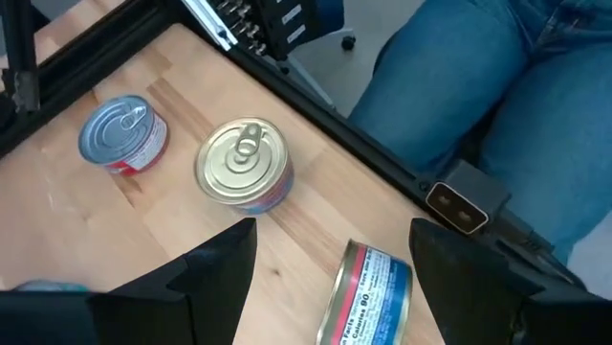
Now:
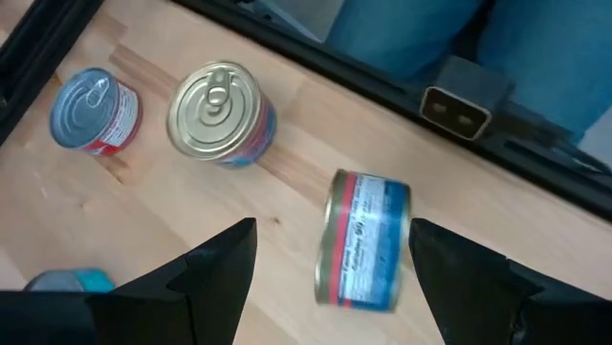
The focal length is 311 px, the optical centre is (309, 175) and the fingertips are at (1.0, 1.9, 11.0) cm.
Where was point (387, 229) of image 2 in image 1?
[390, 305]
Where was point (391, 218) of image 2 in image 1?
[394, 296]
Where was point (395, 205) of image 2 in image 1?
[398, 284]
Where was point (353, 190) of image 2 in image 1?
[362, 262]
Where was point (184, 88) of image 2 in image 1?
[217, 133]
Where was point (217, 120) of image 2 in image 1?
[242, 168]
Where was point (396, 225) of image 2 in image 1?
[398, 304]
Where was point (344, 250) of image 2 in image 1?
[348, 318]
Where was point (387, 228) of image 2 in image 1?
[390, 304]
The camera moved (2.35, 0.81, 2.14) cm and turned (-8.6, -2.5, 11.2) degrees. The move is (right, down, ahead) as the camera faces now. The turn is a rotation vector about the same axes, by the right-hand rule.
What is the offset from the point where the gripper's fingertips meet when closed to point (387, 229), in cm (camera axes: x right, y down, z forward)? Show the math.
Same point in image 1: (390, 305)
Lens distortion: small
With the camera's turn undone = (390, 305) rotated by (8.6, 2.5, -11.2) degrees = (419, 236)
Parallax in x = 419 - 387 = 32 px
Pixels from centre = 419 - 309 = 110 px
Depth = (focal length * move right - pixels from centre * move ahead) / parallax = (311 * 2.35 - 110 * 2.14) / 32 = (730.85 - 235.4) / 32 = 495.45 / 32 = 15.5 cm
Right of the camera = (x - centre x) * depth / focal length = (387 - 309) * 15.5 / 311 = 3.9 cm
Down from the camera = (y - centre y) * depth / focal length = (229 - 175) * 15.5 / 311 = 2.7 cm
Offset = (right, down, depth) - fingertips = (3.9, 2.7, 15.5) - (1.0, 1.9, 11.0) = (2.9, 0.8, 4.5) cm
Between the fingers? no
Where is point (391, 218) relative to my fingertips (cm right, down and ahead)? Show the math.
Same point in image 1: (394, 296)
Lens distortion: small
With the camera's turn undone = (394, 296) rotated by (8.6, 2.5, -11.2) degrees = (422, 227)
Parallax in x = 422 - 391 = 31 px
Pixels from centre = 422 - 309 = 113 px
Depth = (focal length * move right - pixels from centre * move ahead) / parallax = (311 * 2.35 - 113 * 2.14) / 31 = (730.85 - 241.82) / 31 = 489.03 / 31 = 15.8 cm
Right of the camera = (x - centre x) * depth / focal length = (391 - 309) * 15.8 / 311 = 4.2 cm
Down from the camera = (y - centre y) * depth / focal length = (218 - 175) * 15.8 / 311 = 2.2 cm
Offset = (right, down, depth) - fingertips = (4.2, 2.2, 15.8) - (1.0, 1.9, 11.0) = (3.2, 0.3, 4.8) cm
Between the fingers? no
